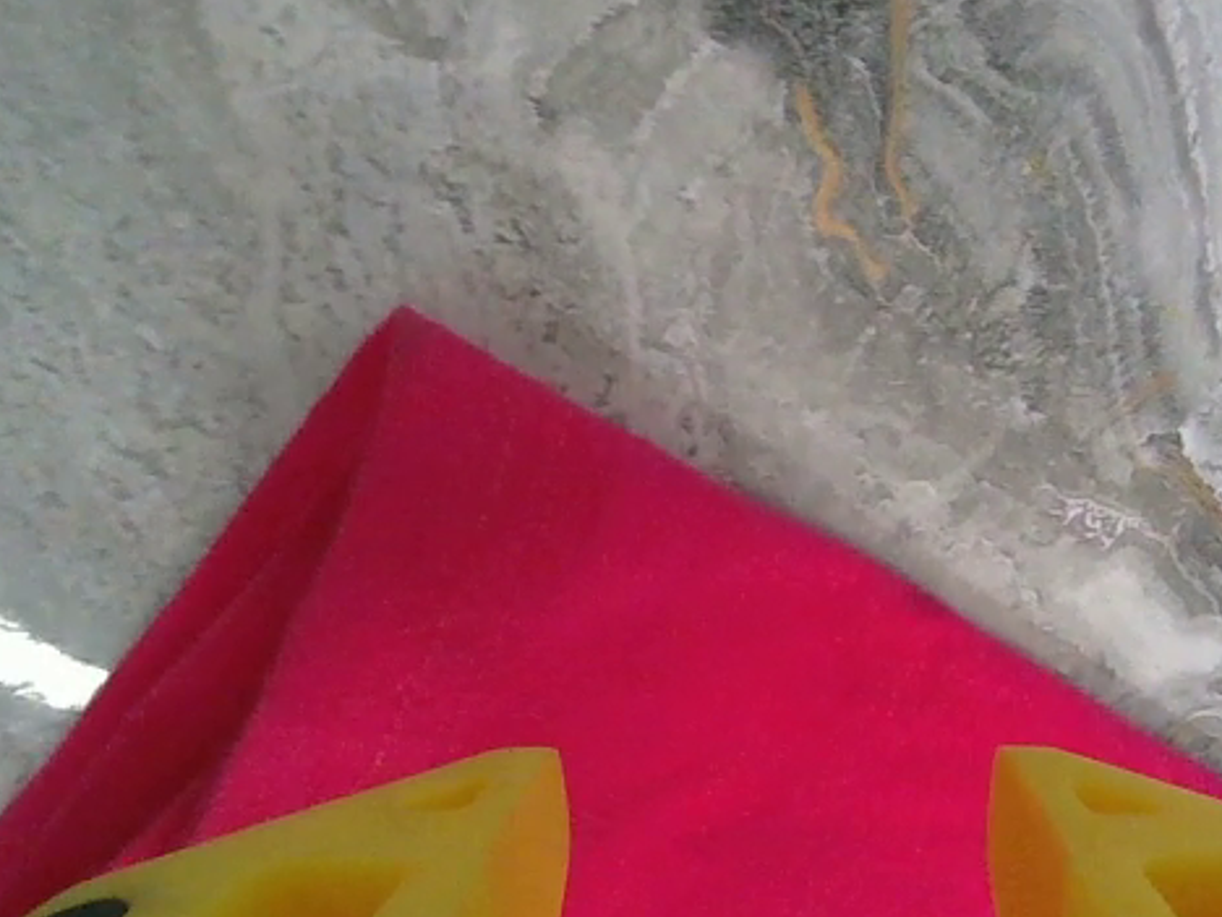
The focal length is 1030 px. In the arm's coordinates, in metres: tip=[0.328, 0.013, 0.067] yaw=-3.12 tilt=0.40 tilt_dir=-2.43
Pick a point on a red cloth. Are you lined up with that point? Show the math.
Red cloth: at (468, 568)
Going straight down, the gripper lands at: (658, 603)
Error right in the picture ≈ -0.025 m
Error up in the picture ≈ 0.009 m
Picture right, in the arm's axes = (cos(yaw), sin(yaw)) = (cos(-3.12), sin(-3.12)) = (-1.000, -0.022)
Picture up, in the arm's axes = (-sin(yaw), cos(yaw)) = (0.022, -1.000)
Move = error right × picture right + error up × picture up = -0.025 × (-1.000, -0.022) + 0.009 × (0.022, -1.000) = (0.025, -0.008) m
Target = tip + move = (0.328, 0.013) + (0.025, -0.008) = (0.353, 0.005) m
Length of the move = √(0.025² + (-0.008)²) = 0.026 m
Lined up (within 0.02 m)? 0.026 ≥ 0.02, so no
